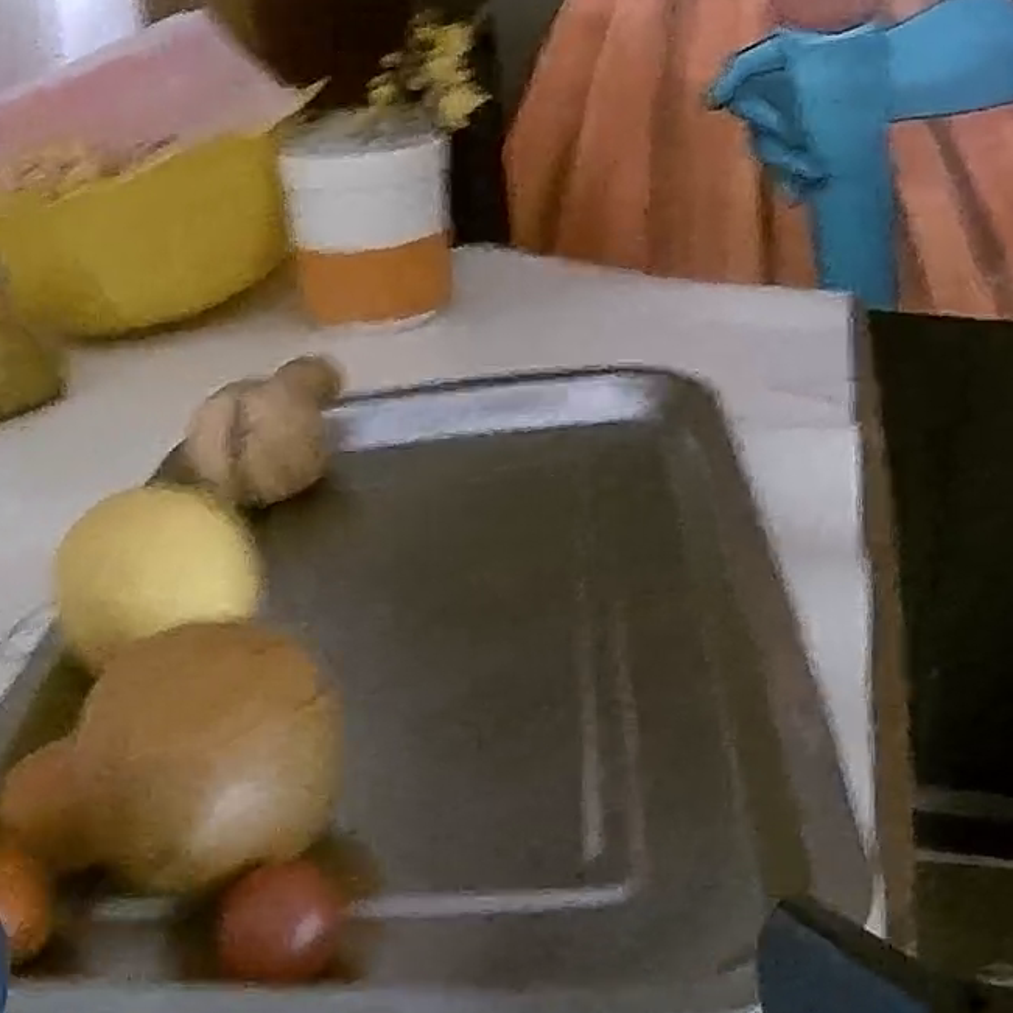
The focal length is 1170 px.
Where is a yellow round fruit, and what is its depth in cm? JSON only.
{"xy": [161, 570], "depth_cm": 29.0}
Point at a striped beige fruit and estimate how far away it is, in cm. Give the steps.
Position in the image: (265, 450)
Endpoints: (185, 472), (330, 413)
Apparent size = √((330 - 185)² + (472 - 413)²) = 157 px
True size ≈ 5.6 cm
Depth = focal length × true size / apparent size = 1170 × 5.6 / 157 = 41.7 cm
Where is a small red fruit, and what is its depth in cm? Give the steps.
Position in the image: (279, 918)
Endpoints: (215, 920), (349, 920)
Apparent size = 349 - 215 = 134 px
True size ≈ 2.5 cm
Depth = focal length × true size / apparent size = 1170 × 2.5 / 134 = 21.8 cm
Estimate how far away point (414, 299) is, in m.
0.57
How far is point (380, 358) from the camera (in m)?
0.54
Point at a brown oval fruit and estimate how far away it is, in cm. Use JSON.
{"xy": [212, 763], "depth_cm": 21.9}
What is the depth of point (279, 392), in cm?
40.2
